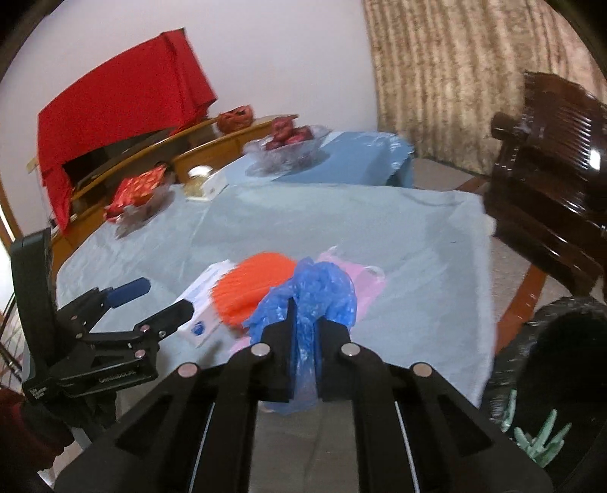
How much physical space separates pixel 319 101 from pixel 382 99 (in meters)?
0.736

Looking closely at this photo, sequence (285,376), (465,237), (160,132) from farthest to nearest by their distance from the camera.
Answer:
(160,132) → (465,237) → (285,376)

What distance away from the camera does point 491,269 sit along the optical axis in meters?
0.206

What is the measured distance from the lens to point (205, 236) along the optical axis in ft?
1.396

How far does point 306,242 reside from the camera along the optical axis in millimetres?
350

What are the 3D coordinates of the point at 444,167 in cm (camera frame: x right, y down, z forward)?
(119.9, -69.7, 164.0)

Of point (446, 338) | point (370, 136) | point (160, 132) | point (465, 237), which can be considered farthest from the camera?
point (160, 132)

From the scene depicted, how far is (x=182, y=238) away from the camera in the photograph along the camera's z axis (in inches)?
17.42

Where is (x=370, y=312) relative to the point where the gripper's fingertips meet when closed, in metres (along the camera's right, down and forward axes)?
(0.068, 0.031, 0.103)

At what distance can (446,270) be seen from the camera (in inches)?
9.35

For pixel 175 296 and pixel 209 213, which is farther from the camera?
pixel 209 213

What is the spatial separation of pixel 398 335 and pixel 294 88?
1.959 metres

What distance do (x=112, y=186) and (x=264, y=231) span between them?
121.9cm

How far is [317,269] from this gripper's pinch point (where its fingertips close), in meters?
0.029

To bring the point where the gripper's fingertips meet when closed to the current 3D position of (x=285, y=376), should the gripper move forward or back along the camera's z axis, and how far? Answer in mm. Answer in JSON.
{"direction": "back", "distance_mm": 61}

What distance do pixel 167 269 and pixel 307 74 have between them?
6.307 ft

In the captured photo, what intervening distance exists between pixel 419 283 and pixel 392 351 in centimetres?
9.0

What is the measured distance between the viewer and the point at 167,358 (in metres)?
0.225

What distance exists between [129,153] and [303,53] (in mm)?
1536

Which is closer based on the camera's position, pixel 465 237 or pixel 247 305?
pixel 247 305

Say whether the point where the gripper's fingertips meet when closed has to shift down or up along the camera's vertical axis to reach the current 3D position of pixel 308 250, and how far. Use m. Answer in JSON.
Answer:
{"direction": "up", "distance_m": 0.034}

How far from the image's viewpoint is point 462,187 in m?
1.344

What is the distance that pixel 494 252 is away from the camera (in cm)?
83.8

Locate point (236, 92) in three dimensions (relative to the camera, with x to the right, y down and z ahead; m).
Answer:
(-0.499, -1.149, 1.377)

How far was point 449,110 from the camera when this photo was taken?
1.403m

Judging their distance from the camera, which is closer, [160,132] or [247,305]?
[247,305]

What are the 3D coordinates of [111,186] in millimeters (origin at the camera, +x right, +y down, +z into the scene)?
(-1107, -354, 954)
